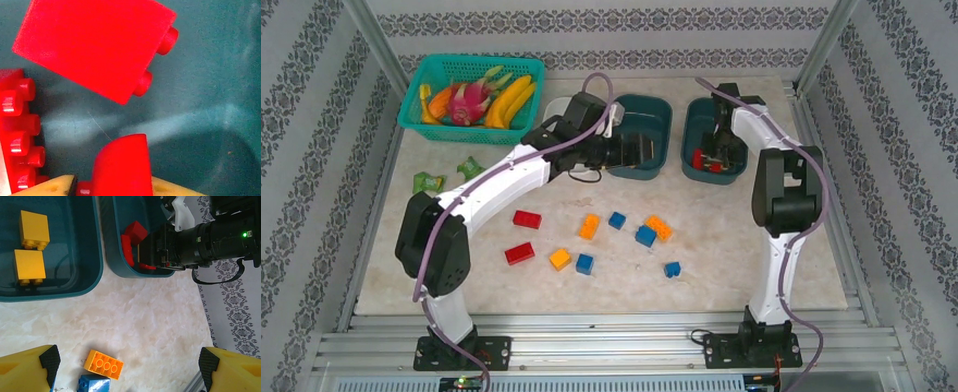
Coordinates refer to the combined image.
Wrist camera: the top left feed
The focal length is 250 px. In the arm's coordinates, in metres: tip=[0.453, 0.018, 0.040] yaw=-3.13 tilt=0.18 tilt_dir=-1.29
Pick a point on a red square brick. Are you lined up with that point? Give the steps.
Red square brick: pixel (94, 45)
Where the gripper would land: (109, 153)
Error right in the picture ≈ -0.004 m
Error up in the picture ≈ 0.054 m
Picture right, in the arm's axes = (cos(yaw), sin(yaw)) = (cos(-3.13), sin(-3.13)) = (-1.000, -0.012)
Picture up, in the arm's axes = (-sin(yaw), cos(yaw)) = (0.012, -1.000)
Move = error right · picture right + error up · picture up = -0.004 · (-1.000, -0.012) + 0.054 · (0.012, -1.000) = (0.005, -0.054) m
Target = tip + move = (0.453, 0.018) + (0.005, -0.054) = (0.458, -0.036) m
Distance to move = √(0.005² + (-0.054)²) = 0.054 m
Lined up (within 0.02 m)? 0.054 ≥ 0.02, so no
